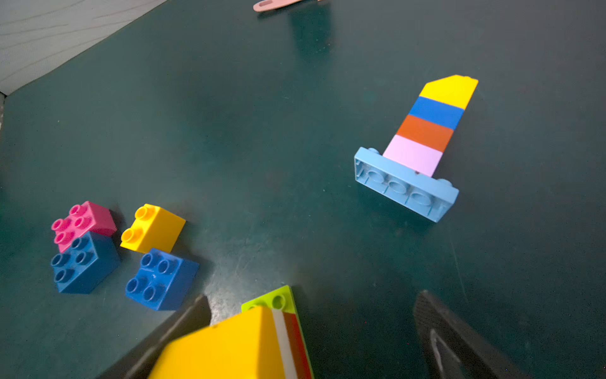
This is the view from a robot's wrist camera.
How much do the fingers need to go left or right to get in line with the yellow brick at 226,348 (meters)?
It comes to 0.021 metres left.

